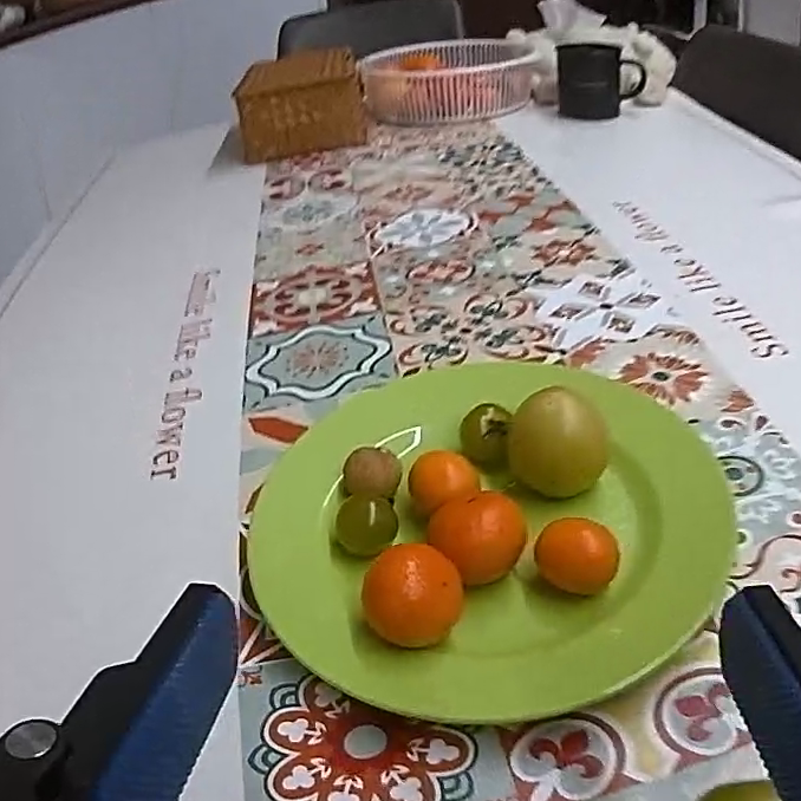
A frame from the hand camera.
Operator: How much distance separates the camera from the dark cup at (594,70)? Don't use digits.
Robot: Eighty-four centimetres
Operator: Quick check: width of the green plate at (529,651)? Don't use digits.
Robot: Twenty-one centimetres
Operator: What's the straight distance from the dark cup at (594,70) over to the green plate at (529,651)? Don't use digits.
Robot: Seventy-eight centimetres
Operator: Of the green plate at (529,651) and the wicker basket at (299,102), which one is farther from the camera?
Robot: The wicker basket
